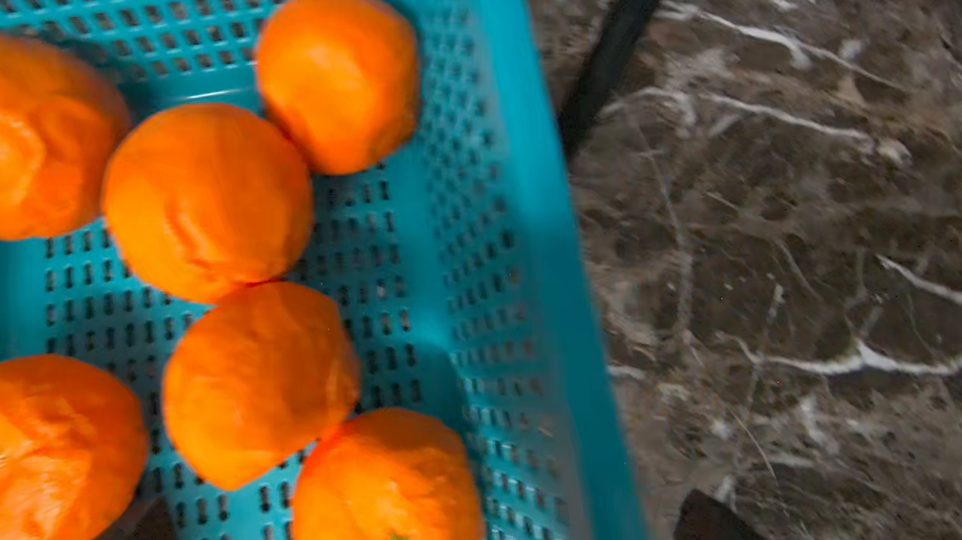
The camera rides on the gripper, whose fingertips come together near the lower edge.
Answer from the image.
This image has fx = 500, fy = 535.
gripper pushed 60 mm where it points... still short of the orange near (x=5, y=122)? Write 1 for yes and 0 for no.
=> 1
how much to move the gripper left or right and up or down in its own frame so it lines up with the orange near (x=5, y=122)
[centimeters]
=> 15.0 to the left, then 4.3 up
